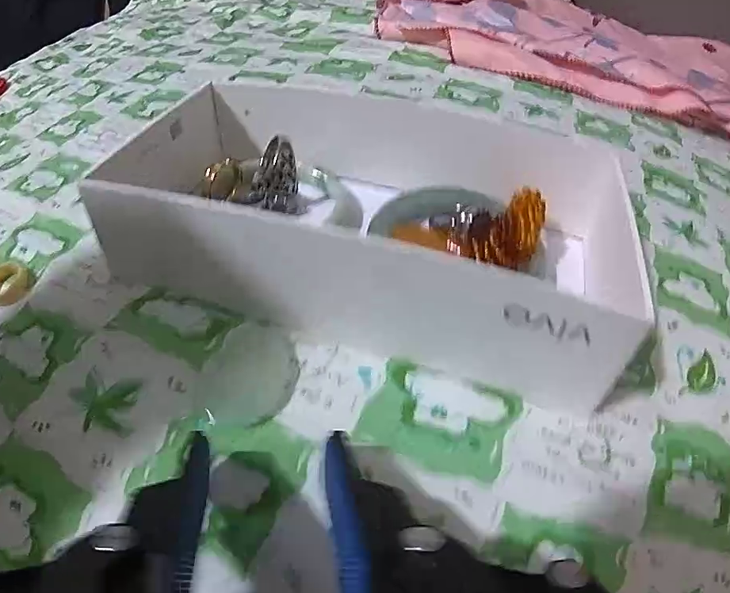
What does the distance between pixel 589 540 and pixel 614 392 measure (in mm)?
53

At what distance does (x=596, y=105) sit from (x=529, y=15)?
0.170 metres

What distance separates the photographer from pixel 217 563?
0.105 meters

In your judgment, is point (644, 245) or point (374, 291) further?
point (644, 245)

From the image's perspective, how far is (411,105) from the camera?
19.0 centimetres

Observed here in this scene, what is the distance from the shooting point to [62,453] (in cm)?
12.0

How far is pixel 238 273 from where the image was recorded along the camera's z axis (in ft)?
0.494

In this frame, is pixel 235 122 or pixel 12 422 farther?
pixel 235 122

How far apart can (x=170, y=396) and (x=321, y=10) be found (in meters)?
0.450

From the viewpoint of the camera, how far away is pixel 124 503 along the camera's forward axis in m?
0.112

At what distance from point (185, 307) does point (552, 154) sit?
154 millimetres

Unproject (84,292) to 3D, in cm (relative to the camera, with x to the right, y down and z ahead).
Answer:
(-10.8, -0.3, 16.7)

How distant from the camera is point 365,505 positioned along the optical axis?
0.297 ft

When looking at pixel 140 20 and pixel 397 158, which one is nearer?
pixel 397 158

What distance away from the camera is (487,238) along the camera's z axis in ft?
0.568

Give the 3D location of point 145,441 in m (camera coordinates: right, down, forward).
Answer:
(-0.063, 0.042, 0.126)

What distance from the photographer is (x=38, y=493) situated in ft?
0.359

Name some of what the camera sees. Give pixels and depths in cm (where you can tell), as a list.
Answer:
- pale translucent bangle [250, 376]
- white box [349, 285]: 13.8 cm
